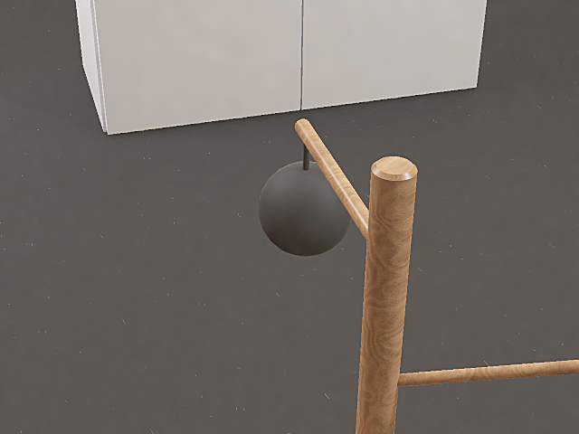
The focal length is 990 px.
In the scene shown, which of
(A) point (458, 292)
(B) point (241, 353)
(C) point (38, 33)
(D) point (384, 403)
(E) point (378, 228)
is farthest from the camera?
(C) point (38, 33)

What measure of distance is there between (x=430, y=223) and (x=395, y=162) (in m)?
0.650

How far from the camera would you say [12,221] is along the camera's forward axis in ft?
3.525

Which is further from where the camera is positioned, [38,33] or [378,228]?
[38,33]

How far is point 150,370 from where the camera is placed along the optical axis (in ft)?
2.859

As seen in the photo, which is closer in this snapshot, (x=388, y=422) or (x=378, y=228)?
(x=378, y=228)

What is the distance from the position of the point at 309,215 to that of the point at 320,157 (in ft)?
0.137

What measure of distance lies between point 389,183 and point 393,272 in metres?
0.047

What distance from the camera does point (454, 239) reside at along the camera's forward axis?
3.447 ft

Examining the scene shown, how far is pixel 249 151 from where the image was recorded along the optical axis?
1211mm

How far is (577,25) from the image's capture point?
156.8cm

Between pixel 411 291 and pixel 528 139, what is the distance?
1.204 feet

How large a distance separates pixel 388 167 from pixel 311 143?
0.357 ft

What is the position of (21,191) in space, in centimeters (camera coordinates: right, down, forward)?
(-30.6, -2.9, 112.8)

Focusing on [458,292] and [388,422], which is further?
[458,292]

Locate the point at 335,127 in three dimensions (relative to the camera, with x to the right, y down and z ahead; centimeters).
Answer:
(5.8, -11.5, 126.7)

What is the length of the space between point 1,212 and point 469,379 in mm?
732

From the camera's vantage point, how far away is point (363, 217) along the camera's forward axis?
0.478 m

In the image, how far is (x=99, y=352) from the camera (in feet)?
2.925

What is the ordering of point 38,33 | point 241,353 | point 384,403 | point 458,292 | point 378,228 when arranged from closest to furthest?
point 378,228, point 384,403, point 241,353, point 458,292, point 38,33

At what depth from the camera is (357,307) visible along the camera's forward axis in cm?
94.9

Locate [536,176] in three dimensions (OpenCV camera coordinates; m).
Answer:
(0.291, -0.047, 1.164)

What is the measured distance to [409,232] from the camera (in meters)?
0.445
